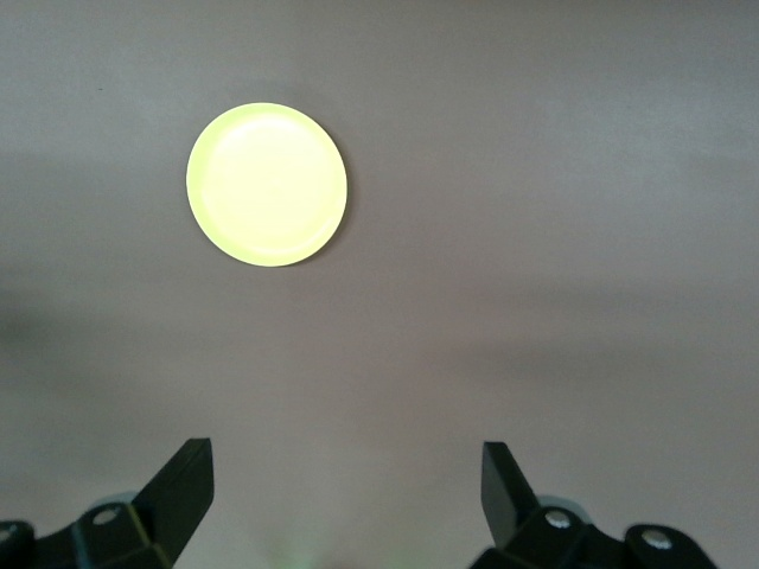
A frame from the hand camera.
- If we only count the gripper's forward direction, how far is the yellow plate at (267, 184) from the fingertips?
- 395 mm.
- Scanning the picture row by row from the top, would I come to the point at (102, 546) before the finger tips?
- No.
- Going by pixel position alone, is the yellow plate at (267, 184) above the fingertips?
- Yes.
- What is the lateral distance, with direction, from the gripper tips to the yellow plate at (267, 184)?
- Left 121 mm.
